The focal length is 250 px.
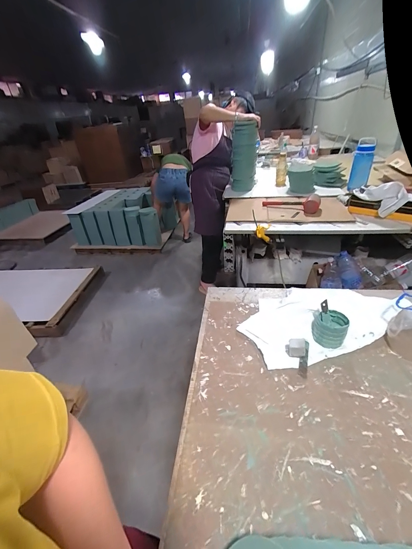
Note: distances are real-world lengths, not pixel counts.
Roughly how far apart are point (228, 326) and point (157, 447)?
971 millimetres

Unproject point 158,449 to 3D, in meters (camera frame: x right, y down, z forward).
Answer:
(-0.235, 0.862, 1.210)

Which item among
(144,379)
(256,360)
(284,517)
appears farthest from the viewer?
(144,379)

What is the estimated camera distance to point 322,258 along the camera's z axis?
5.333ft

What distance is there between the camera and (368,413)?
1.446ft

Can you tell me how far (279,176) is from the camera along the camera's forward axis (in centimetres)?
179.3

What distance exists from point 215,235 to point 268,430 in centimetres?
178.2

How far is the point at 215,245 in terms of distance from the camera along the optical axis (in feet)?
7.205

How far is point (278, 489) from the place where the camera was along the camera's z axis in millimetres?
360

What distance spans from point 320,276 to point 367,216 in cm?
46.3

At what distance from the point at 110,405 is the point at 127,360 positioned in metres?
0.312

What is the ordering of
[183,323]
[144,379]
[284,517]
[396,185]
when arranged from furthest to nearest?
[183,323] → [144,379] → [396,185] → [284,517]

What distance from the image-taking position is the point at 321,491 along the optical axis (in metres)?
0.356

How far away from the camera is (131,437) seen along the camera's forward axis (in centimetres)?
128.2

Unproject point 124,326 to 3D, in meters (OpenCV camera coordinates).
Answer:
(-0.694, 0.446, 2.084)

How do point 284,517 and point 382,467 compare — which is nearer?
point 284,517

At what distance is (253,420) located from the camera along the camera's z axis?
44.3 cm

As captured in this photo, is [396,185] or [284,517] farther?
[396,185]

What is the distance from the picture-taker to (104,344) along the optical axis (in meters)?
1.930

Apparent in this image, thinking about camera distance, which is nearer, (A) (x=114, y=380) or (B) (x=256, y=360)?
(B) (x=256, y=360)

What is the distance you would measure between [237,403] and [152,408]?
1109 millimetres

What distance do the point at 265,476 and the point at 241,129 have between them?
1730 millimetres

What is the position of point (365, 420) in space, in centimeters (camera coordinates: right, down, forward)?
(28.0, 25.6, 43.1)
